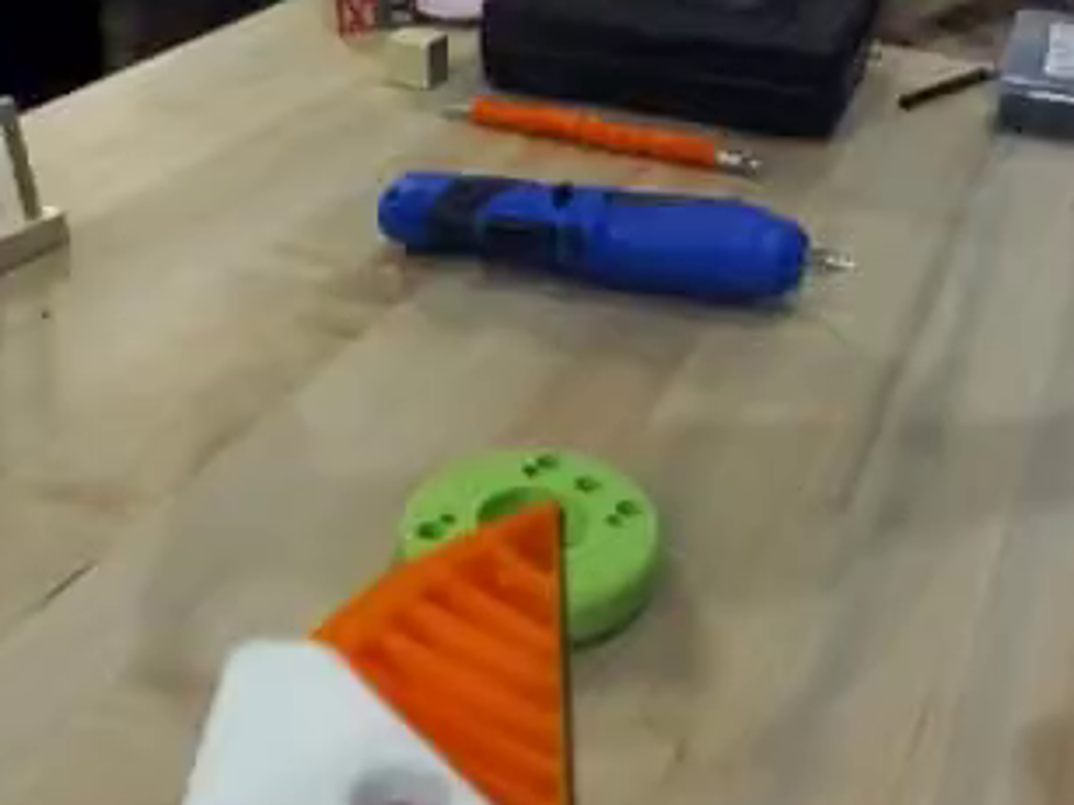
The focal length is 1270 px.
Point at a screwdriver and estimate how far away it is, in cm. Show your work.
Location: (648, 243)
Opposite edges: (378, 215), (848, 264)
Size in the image = sqrt((848 - 378)^2 + (264 - 215)^2) = 473 px
True size ≈ 23.6 cm
Depth = focal length * true size / size in the image = 1270 * 23.6 / 473 = 63.4 cm
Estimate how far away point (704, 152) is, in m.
0.73
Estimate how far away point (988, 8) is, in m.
1.57
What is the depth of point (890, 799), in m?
0.37
